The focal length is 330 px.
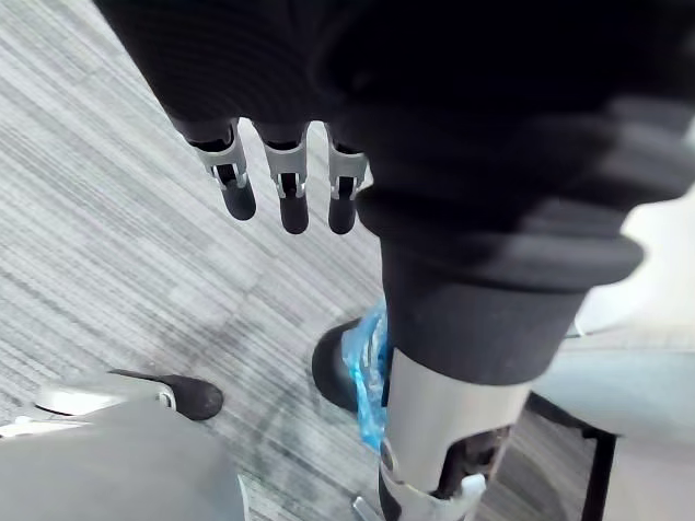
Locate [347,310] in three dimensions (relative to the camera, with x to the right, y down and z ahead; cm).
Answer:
(0.0, 10.6, 69.8)

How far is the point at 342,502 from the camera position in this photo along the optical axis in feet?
1.996

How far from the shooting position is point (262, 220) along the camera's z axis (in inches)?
26.14

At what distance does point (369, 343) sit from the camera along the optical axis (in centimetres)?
45.9

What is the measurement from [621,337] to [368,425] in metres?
0.426

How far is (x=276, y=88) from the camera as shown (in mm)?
70

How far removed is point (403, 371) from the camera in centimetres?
7.6

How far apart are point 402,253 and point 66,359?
62.2cm

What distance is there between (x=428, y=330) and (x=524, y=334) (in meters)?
0.018

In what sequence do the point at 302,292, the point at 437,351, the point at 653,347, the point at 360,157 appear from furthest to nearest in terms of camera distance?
the point at 302,292
the point at 653,347
the point at 360,157
the point at 437,351

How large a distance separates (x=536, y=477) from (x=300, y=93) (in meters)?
1.062

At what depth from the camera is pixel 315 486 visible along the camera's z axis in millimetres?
596

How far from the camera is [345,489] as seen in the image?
0.617 metres

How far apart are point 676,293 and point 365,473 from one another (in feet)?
2.059

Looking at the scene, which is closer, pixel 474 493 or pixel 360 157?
pixel 474 493

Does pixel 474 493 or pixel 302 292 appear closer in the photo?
pixel 474 493

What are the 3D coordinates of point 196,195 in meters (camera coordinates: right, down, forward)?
(-0.277, -0.118, 0.622)

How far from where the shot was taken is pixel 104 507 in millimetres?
151

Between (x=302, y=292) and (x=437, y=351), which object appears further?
(x=302, y=292)

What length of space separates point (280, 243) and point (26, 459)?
0.528 m

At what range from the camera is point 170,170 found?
0.611 metres

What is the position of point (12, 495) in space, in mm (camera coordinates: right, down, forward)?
(-140, 98, 135)

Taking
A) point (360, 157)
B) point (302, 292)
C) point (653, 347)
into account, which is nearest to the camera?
point (360, 157)
